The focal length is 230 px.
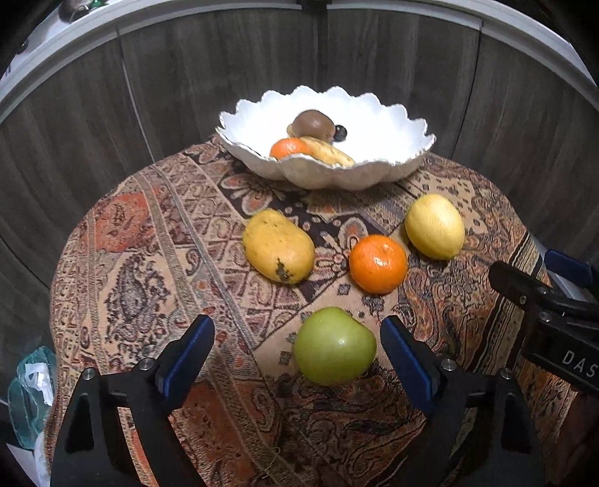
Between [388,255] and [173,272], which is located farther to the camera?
[173,272]

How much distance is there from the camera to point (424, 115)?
34.1 centimetres

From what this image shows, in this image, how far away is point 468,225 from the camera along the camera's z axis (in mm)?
217

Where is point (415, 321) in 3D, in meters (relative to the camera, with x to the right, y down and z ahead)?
(0.091, 0.052, 0.156)

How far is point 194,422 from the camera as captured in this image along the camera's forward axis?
11.3 cm

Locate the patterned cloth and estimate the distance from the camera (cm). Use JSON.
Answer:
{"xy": [157, 240], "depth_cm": 21.4}

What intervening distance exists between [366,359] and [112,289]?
231mm

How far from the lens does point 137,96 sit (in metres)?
0.260

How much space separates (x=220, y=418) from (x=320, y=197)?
0.229 m

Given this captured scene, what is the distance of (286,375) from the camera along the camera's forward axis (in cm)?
13.7

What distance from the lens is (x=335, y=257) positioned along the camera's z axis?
19.8 centimetres

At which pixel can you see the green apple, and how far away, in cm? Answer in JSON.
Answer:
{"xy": [334, 347], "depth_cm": 11.2}

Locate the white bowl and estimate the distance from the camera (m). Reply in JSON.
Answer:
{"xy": [385, 176], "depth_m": 0.205}

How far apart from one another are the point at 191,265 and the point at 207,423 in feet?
0.444

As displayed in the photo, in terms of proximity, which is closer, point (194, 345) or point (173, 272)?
point (194, 345)

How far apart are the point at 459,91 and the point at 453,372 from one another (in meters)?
0.446

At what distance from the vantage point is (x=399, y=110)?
11.45 inches

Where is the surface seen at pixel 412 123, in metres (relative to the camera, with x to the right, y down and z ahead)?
(0.171, -0.195, 0.271)

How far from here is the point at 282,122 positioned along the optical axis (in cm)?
33.4

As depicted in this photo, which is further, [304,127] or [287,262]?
[304,127]
